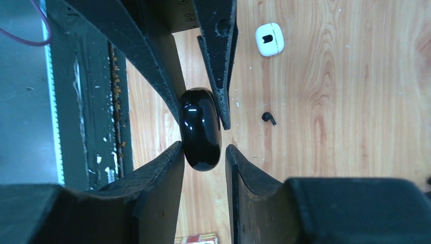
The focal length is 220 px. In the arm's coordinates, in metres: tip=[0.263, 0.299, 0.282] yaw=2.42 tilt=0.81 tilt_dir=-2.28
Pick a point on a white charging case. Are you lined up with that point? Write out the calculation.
White charging case: at (269, 38)
Spot straight below the gripper: (204, 147)
Offset right in the picture ≈ 0.097 m
Offset up in the picture ≈ 0.141 m
Picture right, in the arm's axes = (cos(yaw), sin(yaw)) = (cos(2.42), sin(2.42)) = (-0.751, 0.661)
Picture up, in the arm's axes = (-sin(yaw), cos(yaw)) = (-0.661, -0.751)
Move = offset right × picture right + offset up × picture up = 0.097 × (-0.751, 0.661) + 0.141 × (-0.661, -0.751) = (-0.166, -0.042) m
Target = tip + move = (0.263, 0.299) + (-0.166, -0.042) = (0.097, 0.257) m
Distance to move = √((-0.166)² + (-0.042)²) = 0.171 m
Lined up (within 0.02 m)? 0.171 ≥ 0.02, so no
